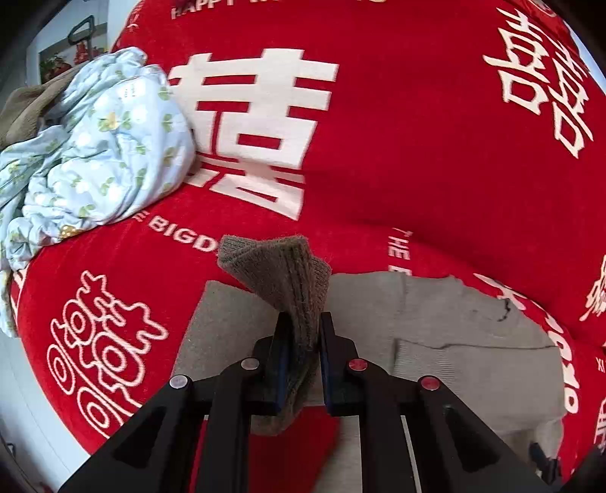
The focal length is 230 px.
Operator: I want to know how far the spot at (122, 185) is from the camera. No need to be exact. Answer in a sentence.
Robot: Its depth is about 26 cm.
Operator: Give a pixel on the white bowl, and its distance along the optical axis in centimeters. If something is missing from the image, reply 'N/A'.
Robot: N/A
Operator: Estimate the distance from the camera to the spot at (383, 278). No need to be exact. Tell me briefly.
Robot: 28 cm.
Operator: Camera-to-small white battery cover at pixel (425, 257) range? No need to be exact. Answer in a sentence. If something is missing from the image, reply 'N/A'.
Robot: N/A
